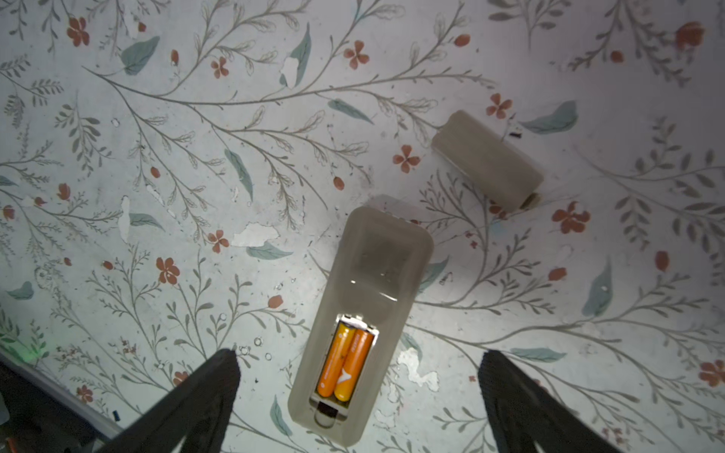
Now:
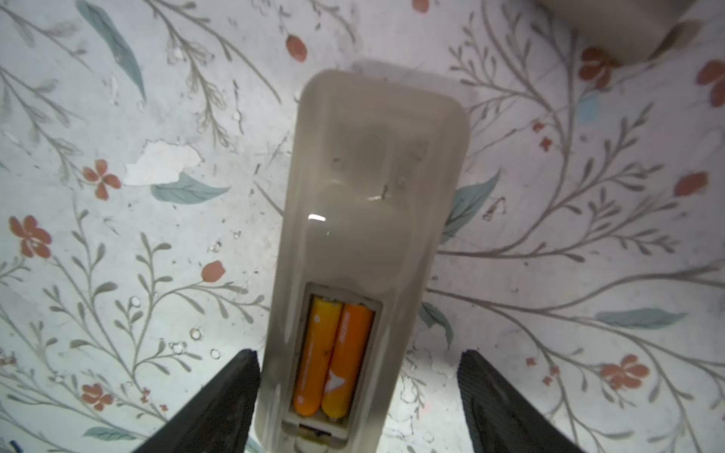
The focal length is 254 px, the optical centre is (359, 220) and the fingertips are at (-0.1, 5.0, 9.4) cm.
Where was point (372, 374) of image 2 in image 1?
[368, 373]
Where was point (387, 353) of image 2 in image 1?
[378, 360]
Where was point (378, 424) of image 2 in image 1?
[367, 410]
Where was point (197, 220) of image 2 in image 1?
[270, 269]
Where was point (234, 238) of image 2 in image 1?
[291, 282]
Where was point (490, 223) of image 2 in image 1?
[443, 286]
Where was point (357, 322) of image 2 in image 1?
[363, 340]
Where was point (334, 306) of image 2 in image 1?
[351, 330]
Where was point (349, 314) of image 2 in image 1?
[359, 335]
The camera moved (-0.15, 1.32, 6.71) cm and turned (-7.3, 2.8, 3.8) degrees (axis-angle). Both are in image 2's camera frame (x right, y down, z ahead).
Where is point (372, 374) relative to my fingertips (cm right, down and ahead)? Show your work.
Match in image 1: (368, 373)
Lens distortion: small, but non-square pixels can throw off triangulation
Depth by eye ≈ 8.4 cm
Right of the camera ≈ 0.4 cm
Down from the camera ≈ 4.8 cm
Offset = (right, down, depth) - fingertips = (0.4, 4.8, 8.4) - (-0.1, 5.0, 9.4) = (0.5, -0.2, -1.0) cm
Is that point where the fingertips would close? yes
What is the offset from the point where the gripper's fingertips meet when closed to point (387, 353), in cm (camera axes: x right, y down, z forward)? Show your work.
Match in image 1: (378, 360)
Lens distortion: small, but non-square pixels can throw off triangulation
Depth by eye ≈ 8.3 cm
Right of the camera ≈ 0.9 cm
Down from the camera ≈ 4.1 cm
Offset = (right, down, depth) - fingertips = (0.9, 4.1, 8.3) - (-0.1, 5.0, 9.4) = (1.0, -0.9, -1.1) cm
Is that point where the fingertips would close? maybe
